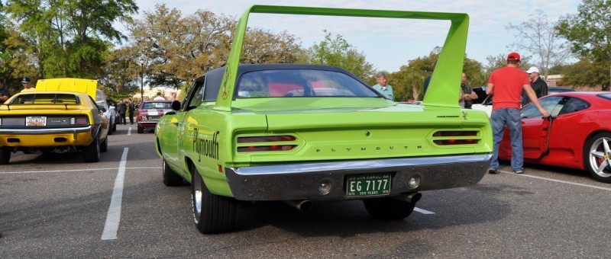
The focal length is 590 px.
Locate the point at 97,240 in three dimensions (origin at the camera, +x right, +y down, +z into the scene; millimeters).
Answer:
(-1588, 848, 4480)

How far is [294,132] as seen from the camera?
3.75m

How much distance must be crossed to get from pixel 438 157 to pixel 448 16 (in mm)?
1215

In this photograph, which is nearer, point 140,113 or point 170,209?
point 170,209

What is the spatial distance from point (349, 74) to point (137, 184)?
3.39 metres

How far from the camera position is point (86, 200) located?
6.25 meters

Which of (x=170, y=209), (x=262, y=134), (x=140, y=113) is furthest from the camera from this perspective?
(x=140, y=113)

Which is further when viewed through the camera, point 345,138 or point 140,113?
point 140,113

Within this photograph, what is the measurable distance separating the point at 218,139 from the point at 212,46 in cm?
5329

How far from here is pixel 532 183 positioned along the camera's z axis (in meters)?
7.18

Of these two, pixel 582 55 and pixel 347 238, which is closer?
pixel 347 238

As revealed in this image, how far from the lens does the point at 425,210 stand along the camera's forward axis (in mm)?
5492

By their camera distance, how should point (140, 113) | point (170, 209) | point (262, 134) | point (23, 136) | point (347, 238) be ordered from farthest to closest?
point (140, 113), point (23, 136), point (170, 209), point (347, 238), point (262, 134)

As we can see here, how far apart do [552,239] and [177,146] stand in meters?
3.30

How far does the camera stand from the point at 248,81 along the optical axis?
200 inches

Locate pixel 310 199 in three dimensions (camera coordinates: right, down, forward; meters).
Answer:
(0.03, 0.47, 3.88)

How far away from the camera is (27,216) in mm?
5418

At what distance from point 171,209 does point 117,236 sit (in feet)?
3.76

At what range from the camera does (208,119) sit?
4.25 meters

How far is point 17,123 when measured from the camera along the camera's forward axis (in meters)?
9.37

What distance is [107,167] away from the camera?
372 inches

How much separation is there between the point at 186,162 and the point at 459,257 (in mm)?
2416

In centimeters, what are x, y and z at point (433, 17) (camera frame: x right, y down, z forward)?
(100, -87, 459)
